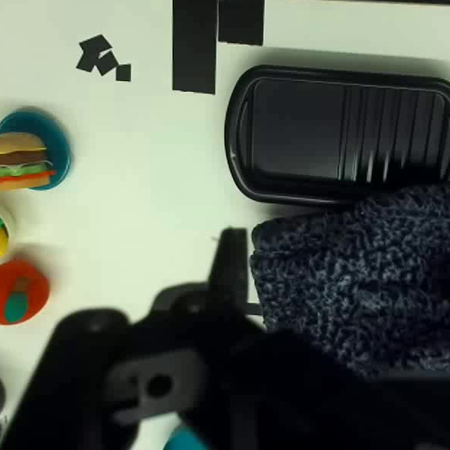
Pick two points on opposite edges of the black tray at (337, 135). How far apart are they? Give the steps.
Actual span ≈ 14.4 cm
Opposite edges: (341, 203), (351, 71)
Span in the image = √((351 - 341)² + (203 - 71)²) = 132 px
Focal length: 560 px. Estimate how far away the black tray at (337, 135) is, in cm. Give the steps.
Depth = focal length · actual span / span in the image = 560 · 14.4 / 132 = 61.1 cm
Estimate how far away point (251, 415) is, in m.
0.10
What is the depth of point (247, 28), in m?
0.61
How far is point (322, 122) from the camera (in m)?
0.62
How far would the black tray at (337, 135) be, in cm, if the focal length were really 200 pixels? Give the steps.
Depth = focal length · actual span / span in the image = 200 · 14.4 / 132 = 21.8 cm
